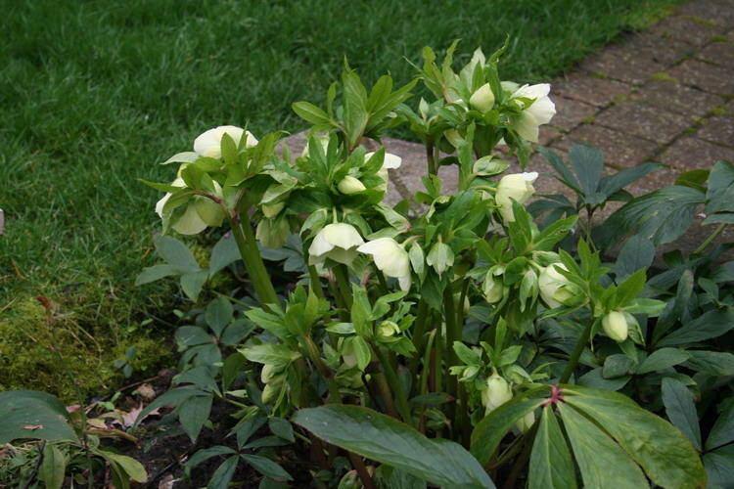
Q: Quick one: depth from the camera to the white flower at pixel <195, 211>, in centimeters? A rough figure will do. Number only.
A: 118
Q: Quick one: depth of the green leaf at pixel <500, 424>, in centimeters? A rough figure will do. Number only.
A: 112
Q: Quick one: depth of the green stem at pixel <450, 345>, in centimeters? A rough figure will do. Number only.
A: 129
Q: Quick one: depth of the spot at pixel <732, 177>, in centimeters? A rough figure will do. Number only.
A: 145
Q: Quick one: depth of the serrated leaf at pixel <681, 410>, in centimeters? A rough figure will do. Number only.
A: 129
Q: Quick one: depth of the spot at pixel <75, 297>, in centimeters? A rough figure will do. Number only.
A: 176
